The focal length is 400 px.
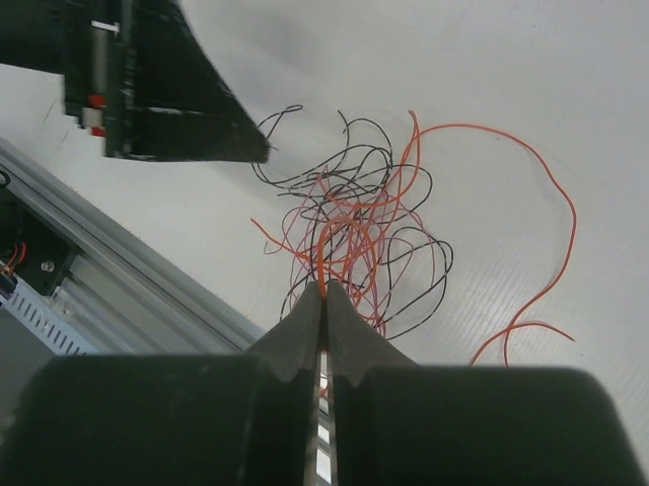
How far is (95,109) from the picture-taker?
18.7 centimetres

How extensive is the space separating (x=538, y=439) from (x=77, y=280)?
0.517 m

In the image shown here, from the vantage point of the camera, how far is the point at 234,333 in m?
0.396

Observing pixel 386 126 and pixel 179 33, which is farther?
pixel 386 126

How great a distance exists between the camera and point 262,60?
1.339 ft

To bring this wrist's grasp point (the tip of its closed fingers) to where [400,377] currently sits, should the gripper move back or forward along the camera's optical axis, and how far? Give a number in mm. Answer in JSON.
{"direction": "back", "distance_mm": 117}

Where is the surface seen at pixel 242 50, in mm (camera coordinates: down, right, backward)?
(-203, -86, -415)

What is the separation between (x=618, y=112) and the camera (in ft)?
1.062

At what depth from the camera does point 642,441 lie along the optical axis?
0.994 feet

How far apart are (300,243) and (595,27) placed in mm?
317

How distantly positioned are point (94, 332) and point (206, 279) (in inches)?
5.96

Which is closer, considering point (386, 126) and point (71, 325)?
point (386, 126)

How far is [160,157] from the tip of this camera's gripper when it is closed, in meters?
0.107

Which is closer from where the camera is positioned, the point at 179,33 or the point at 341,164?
the point at 179,33

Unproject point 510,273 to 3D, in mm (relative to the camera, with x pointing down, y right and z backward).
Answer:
(27, 158, -333)

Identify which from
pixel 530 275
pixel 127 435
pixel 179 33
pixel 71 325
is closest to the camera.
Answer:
pixel 127 435

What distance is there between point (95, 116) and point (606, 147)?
14.54 inches

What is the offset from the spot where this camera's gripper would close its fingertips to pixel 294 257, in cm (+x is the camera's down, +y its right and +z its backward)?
(-0.3, -2.7, -23.4)

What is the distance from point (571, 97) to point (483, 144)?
0.080 m

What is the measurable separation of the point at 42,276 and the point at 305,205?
12.73 inches

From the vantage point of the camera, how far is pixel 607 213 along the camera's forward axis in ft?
1.047

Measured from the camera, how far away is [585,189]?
324 millimetres

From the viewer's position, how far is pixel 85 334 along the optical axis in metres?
0.440

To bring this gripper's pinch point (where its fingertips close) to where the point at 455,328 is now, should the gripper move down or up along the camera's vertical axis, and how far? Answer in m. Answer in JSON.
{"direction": "down", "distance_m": 0.057}

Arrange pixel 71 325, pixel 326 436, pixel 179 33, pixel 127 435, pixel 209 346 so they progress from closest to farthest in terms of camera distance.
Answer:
pixel 127 435, pixel 179 33, pixel 326 436, pixel 209 346, pixel 71 325

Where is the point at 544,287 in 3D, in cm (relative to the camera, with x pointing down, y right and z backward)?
(3.7, 18.4, -32.7)

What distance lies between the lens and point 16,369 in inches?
18.31
